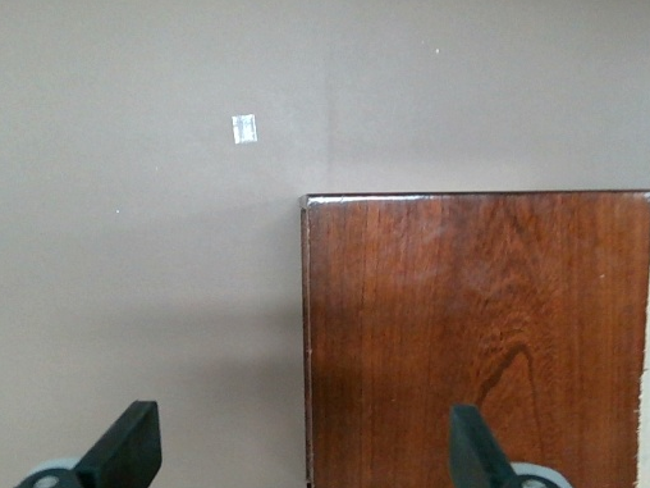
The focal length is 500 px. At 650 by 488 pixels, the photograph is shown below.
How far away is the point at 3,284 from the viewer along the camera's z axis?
53.8 centimetres

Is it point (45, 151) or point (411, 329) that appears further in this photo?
point (45, 151)

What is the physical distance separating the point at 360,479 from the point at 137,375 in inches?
12.12

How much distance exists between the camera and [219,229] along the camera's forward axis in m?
0.552

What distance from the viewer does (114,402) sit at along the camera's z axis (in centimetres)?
55.7

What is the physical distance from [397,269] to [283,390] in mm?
282

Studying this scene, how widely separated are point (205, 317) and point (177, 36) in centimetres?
30.8

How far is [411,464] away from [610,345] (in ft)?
0.576

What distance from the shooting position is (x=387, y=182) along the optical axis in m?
0.563

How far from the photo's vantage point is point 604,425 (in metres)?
0.383

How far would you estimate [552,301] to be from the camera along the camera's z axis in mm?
369

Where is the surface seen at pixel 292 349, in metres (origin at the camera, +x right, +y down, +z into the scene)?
(-0.038, 0.121, 0.569)

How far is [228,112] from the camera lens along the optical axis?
1.782ft

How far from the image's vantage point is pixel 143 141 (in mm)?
538

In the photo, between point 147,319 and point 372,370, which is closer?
point 372,370

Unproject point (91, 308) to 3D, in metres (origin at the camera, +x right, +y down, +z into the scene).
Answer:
(-0.263, 0.072, 0.547)

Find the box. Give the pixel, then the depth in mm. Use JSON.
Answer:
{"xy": [472, 370], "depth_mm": 369}
